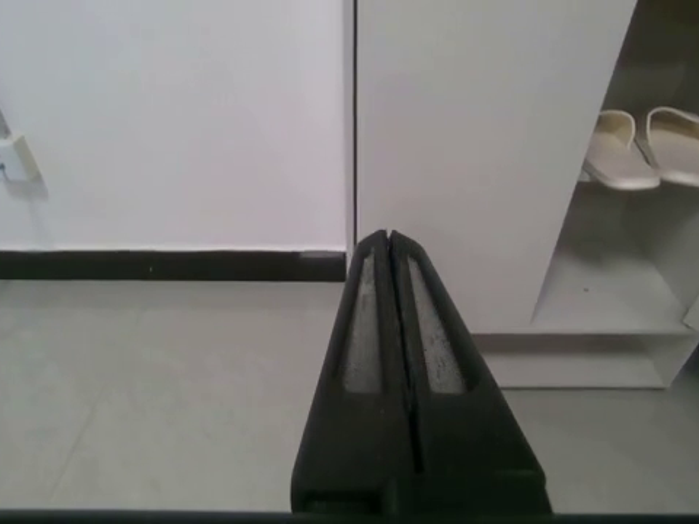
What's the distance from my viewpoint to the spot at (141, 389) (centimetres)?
64.8 centimetres
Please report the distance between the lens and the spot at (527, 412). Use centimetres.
62.7 centimetres
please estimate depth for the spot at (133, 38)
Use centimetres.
58.4 centimetres
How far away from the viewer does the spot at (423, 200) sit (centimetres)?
45.6 centimetres
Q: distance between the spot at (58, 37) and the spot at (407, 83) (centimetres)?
47.1 centimetres
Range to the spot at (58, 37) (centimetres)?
58.3 centimetres
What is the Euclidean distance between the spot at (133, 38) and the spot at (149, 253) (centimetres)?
32.5 centimetres
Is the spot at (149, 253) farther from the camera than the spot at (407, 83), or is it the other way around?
the spot at (149, 253)
